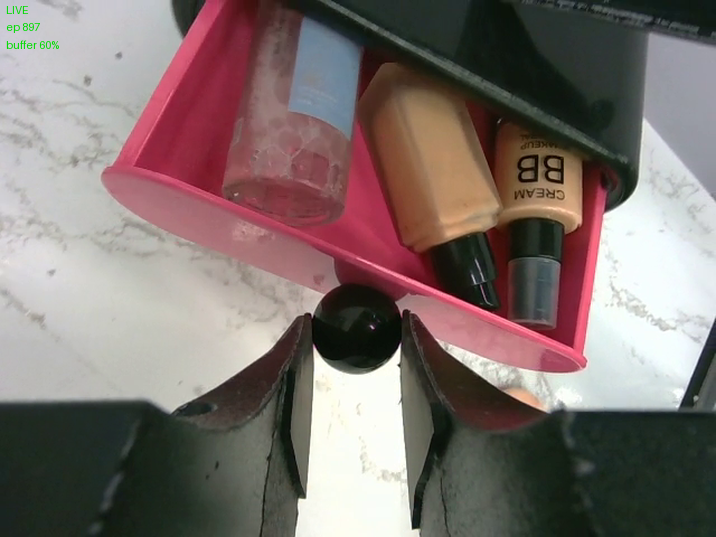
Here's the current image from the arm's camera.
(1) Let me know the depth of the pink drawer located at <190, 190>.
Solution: about 12.1 centimeters
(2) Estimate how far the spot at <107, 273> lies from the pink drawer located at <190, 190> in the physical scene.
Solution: about 17.8 centimeters
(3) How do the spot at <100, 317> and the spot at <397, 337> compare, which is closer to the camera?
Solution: the spot at <397, 337>
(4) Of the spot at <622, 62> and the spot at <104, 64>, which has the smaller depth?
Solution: the spot at <622, 62>
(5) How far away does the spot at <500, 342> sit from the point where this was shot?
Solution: about 17.0 centimeters
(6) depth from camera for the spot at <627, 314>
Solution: about 40.6 centimeters
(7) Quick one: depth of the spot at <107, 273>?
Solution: about 26.1 centimeters
